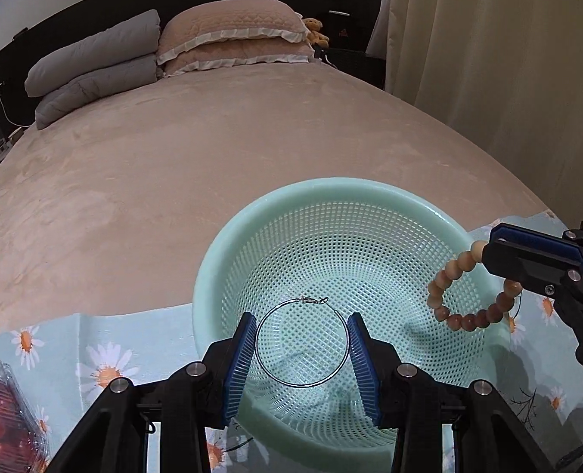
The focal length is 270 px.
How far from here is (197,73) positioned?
2.872 feet

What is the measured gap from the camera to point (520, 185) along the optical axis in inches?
17.45

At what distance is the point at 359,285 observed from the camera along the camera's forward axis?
0.231 m

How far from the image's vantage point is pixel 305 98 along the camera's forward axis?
0.593 m

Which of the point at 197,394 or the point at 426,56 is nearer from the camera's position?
the point at 197,394

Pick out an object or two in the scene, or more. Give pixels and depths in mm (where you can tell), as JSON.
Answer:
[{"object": "bed cover", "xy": [172, 167], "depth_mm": 354}, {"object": "thin wire hoop", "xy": [303, 344]}, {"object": "green basket", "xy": [215, 266], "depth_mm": 155}, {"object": "bracelet", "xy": [456, 296]}, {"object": "daisy cloth", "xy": [98, 339], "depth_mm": 169}, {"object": "pillows", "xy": [232, 34], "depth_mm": 851}]

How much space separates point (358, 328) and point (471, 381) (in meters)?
0.102

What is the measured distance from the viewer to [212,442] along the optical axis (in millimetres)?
137

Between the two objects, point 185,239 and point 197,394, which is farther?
point 185,239

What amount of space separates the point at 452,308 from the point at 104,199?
42.8 centimetres

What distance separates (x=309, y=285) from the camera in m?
0.232

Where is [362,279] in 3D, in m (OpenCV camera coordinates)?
(0.065, 0.039, 0.234)

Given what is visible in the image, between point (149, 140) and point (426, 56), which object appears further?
point (426, 56)

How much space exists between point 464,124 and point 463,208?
983 mm

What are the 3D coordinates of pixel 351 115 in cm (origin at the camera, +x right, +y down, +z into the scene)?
(12.9, -26.8, 52.9)

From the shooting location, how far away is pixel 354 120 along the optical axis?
0.507m

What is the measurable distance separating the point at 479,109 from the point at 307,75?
0.770 metres

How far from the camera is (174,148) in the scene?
1.300 feet
